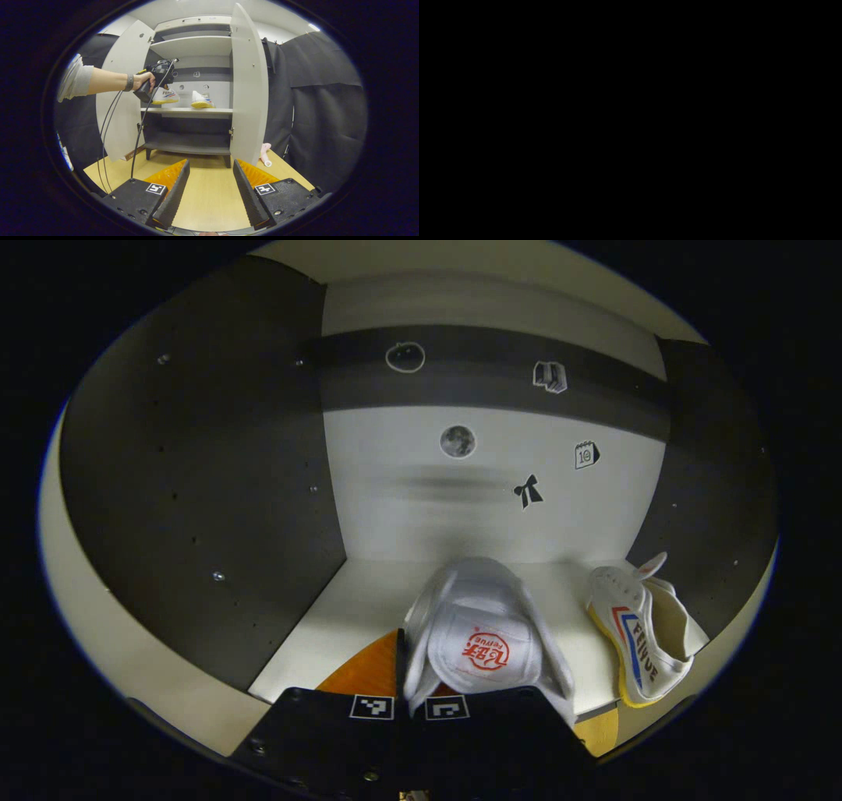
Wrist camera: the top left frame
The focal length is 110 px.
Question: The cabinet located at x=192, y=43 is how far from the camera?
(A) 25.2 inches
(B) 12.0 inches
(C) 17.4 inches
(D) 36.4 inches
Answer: (C) 17.4 inches

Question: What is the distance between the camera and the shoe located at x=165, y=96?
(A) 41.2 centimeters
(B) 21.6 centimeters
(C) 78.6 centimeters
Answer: (A) 41.2 centimeters

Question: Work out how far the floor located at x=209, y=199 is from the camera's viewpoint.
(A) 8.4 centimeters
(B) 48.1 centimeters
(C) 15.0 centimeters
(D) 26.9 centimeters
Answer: (D) 26.9 centimeters

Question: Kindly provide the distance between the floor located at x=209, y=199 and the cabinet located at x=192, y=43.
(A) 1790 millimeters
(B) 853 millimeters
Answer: (B) 853 millimeters

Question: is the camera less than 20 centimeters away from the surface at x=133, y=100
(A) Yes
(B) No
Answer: (B) No

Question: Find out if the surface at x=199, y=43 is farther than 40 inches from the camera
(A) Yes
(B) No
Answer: (B) No

